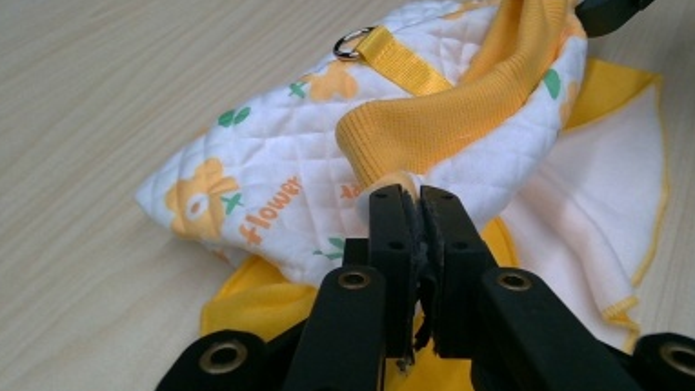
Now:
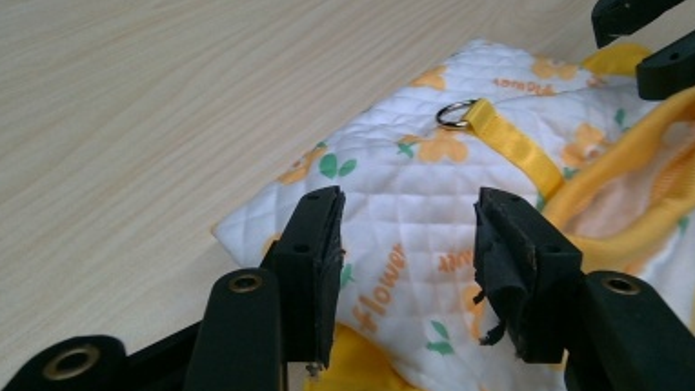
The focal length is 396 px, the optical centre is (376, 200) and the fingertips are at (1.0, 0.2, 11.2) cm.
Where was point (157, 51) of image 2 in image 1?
[98, 56]
